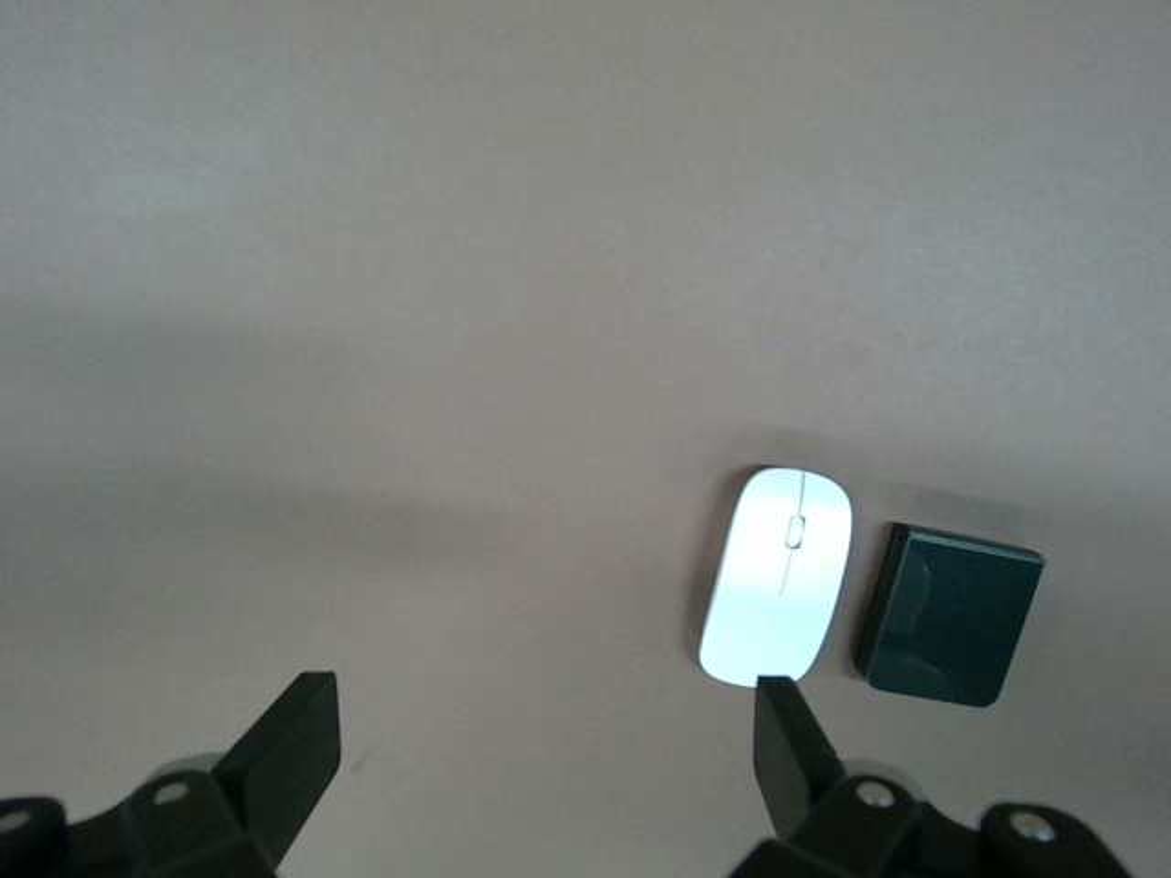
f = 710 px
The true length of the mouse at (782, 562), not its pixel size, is eleven centimetres.
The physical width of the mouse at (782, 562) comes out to six centimetres.
